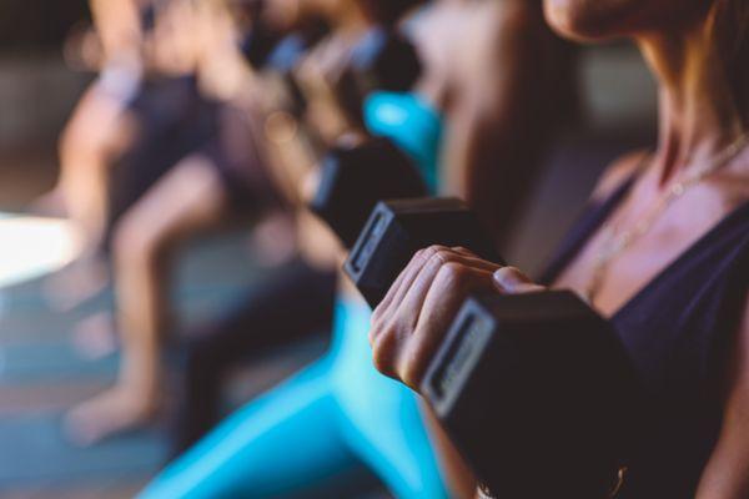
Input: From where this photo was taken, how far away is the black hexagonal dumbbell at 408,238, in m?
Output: 0.994
